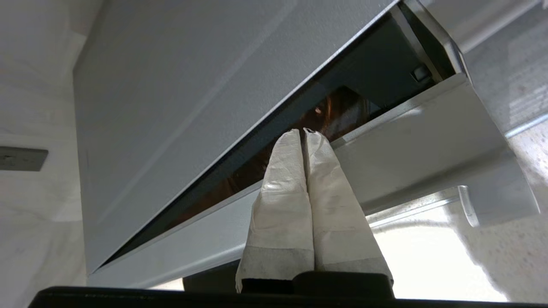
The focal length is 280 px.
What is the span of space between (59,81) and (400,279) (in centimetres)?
64.7

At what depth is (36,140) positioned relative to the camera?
600 mm

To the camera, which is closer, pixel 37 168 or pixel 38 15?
pixel 38 15

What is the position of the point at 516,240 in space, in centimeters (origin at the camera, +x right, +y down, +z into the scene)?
(25.4, 9.0, 28.8)

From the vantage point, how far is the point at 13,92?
1.611 ft

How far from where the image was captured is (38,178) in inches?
27.63

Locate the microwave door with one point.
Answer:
(411, 140)

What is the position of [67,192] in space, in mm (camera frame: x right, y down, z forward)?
(-600, 108, 794)

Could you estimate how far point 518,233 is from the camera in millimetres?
288

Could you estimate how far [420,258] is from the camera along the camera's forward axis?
0.343 meters

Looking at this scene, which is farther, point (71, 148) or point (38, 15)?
point (71, 148)

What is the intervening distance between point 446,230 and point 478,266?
4.6 cm

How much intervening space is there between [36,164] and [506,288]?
905 millimetres

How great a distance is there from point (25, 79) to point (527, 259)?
29.96 inches

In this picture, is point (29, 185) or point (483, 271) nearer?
point (483, 271)

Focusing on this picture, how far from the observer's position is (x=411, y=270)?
34.8 cm

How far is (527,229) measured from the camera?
28.4 cm

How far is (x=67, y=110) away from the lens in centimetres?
56.1
